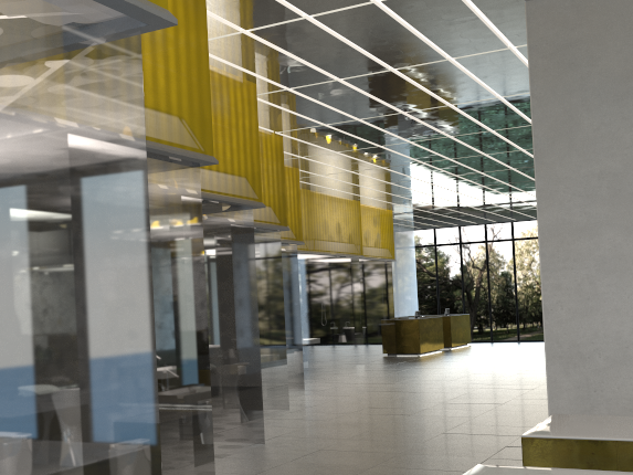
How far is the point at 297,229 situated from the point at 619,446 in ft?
60.3

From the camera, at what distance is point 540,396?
2286 cm

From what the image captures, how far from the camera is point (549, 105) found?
36.2ft

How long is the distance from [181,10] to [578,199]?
4.57m

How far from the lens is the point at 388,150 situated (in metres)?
24.4

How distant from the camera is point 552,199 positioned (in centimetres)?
1098

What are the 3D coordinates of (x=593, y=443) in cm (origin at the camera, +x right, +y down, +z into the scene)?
(198, 155, 775)

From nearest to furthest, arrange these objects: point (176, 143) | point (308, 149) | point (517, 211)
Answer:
point (176, 143)
point (308, 149)
point (517, 211)

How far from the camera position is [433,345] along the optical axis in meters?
42.4

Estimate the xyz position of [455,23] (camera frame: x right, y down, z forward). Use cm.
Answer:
(175, -283, 1374)

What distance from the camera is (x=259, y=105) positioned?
17682 mm

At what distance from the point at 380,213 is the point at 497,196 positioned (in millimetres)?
4299

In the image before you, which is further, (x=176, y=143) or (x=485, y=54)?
(x=485, y=54)

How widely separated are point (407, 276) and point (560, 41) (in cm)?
3943

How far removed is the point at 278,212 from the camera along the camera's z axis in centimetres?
2059

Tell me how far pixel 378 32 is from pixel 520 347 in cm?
3306

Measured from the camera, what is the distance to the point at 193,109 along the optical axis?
10380mm

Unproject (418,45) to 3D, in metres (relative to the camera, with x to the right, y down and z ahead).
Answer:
(1.37, -2.74, 14.68)

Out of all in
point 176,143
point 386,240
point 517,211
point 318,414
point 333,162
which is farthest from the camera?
point 517,211

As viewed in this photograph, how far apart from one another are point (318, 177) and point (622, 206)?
1785 centimetres

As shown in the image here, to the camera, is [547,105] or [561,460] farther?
[547,105]

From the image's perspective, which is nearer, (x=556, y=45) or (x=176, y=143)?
(x=176, y=143)

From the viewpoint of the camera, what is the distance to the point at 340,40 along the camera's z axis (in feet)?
45.6
